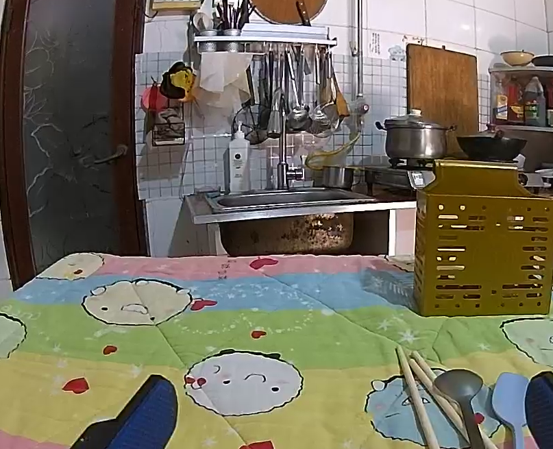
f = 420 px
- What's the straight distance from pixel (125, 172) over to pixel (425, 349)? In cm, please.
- That's roughly 154 cm.
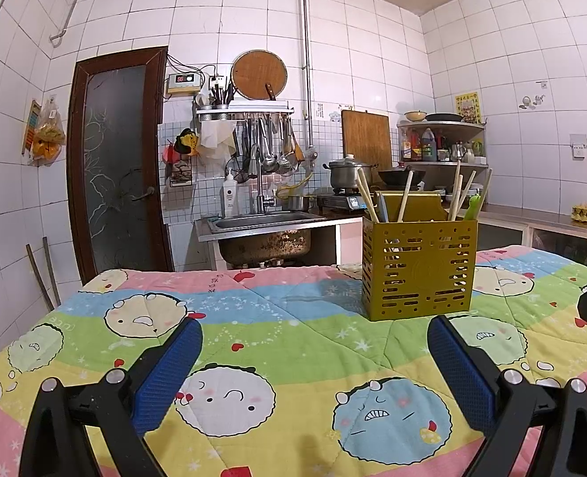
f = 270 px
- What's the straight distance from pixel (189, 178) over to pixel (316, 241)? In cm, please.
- That's roughly 74 cm.
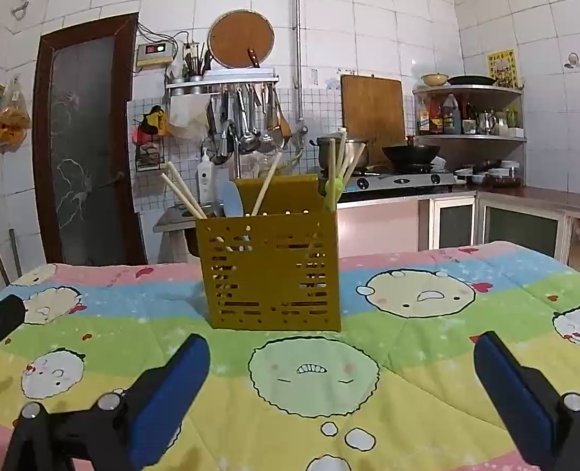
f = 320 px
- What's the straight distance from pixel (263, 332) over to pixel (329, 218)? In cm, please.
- That's roughly 14 cm.
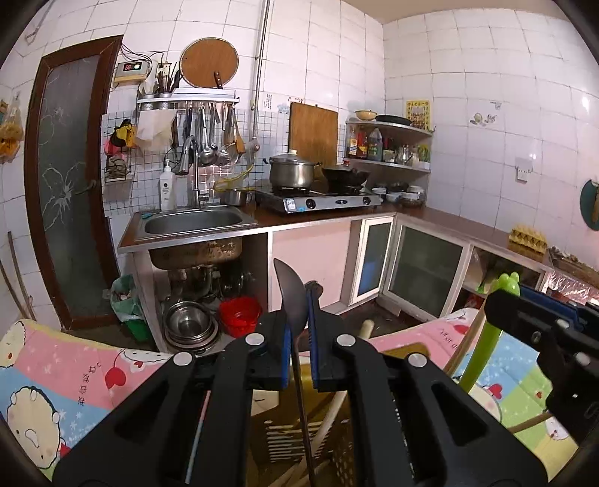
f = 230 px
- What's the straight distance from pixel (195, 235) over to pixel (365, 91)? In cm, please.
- That's roughly 190 cm.
